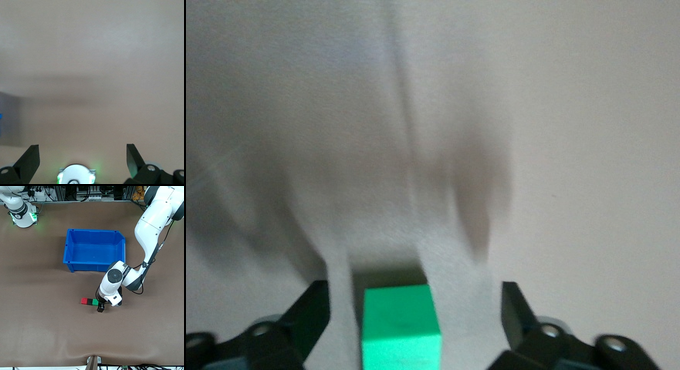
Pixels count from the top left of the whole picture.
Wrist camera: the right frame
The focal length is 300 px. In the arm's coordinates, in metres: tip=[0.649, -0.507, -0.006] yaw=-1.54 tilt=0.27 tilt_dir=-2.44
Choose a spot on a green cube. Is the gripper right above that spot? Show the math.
Green cube: at (400, 327)
Where the gripper would land: (416, 301)
Error right in the image: about -0.010 m
Error up in the image: about 0.009 m (as if seen from straight overhead; perspective puts the point's pixel below the landing spot)
Image right, in the arm's axes = (cos(yaw), sin(yaw)) = (cos(-1.54), sin(-1.54)) = (0.031, -1.000)
Image up, in the arm's axes = (-sin(yaw), cos(yaw)) = (1.000, 0.031)
Move = error right * image right + error up * image up = -0.010 * (0.031, -1.000) + 0.009 * (1.000, 0.031) = (0.009, 0.010) m
New position = tip + move = (0.649, -0.507) + (0.009, 0.010) = (0.658, -0.497) m
Distance to move = sqrt(0.009^2 + 0.010^2) = 0.013 m
Lined up (within 0.02 m)? 0.013 < 0.02, so yes
